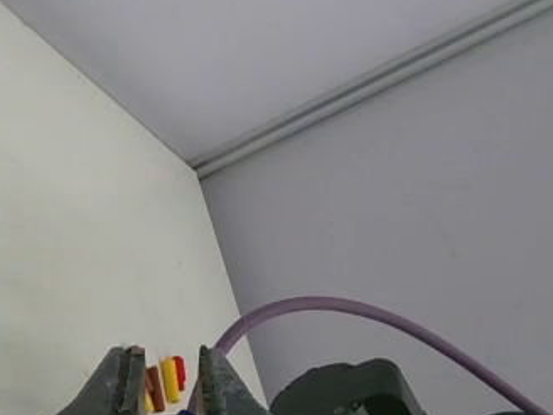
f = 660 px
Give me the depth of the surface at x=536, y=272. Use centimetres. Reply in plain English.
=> I'd estimate 84.3 cm.
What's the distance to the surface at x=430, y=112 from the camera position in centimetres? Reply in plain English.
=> About 96.2 cm from the camera.
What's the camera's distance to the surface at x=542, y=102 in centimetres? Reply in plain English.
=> 91.6 cm.
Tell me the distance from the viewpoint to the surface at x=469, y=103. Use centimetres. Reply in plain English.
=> About 94.7 cm from the camera.
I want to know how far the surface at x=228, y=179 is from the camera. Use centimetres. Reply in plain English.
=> Depth: 103.0 cm.
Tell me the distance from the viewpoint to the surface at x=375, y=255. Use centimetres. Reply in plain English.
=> About 91.5 cm.
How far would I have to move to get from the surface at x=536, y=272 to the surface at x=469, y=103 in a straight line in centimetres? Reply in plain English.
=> It comes to 24.5 cm.
